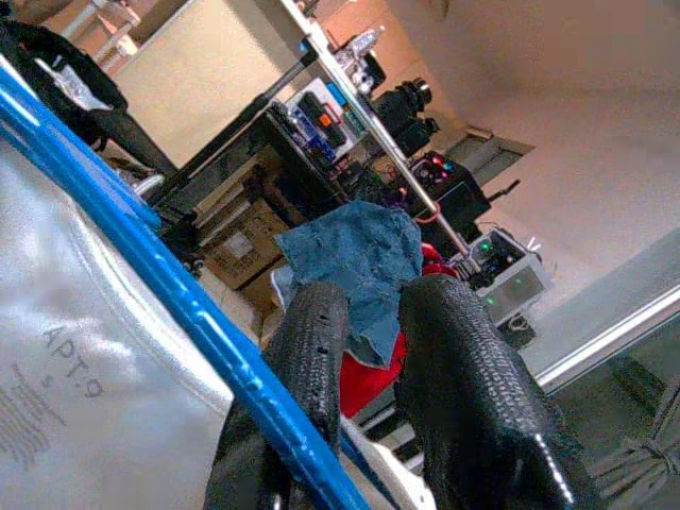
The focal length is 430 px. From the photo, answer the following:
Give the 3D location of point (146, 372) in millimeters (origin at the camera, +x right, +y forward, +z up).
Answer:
(-63, 137, -39)

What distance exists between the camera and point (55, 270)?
0.137 metres

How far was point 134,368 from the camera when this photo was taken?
138mm

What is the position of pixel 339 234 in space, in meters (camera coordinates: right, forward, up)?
(-0.005, 1.123, 0.047)

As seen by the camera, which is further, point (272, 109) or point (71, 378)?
point (272, 109)

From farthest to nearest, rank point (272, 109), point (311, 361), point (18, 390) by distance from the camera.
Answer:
point (272, 109)
point (18, 390)
point (311, 361)

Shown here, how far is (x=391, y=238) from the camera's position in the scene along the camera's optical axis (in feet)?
3.508

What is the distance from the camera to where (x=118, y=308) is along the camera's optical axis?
0.133m

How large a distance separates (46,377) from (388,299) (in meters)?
0.887

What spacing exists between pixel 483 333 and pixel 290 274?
105.2cm

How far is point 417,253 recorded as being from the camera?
1.039 metres

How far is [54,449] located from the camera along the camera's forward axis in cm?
14.3

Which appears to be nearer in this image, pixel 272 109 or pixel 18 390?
pixel 18 390

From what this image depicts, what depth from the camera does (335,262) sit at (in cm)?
107.9

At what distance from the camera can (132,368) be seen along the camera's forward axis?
0.453 feet

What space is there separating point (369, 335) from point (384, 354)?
52 millimetres

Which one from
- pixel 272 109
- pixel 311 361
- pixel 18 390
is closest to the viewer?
pixel 311 361

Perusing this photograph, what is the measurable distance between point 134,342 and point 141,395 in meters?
0.018

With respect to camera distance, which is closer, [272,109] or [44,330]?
[44,330]

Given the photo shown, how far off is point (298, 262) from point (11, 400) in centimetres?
96.3

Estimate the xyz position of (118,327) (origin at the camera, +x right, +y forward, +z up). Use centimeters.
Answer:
(-7.1, 13.6, -2.4)

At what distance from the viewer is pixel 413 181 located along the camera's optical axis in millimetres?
1056

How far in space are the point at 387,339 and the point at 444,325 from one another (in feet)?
2.900
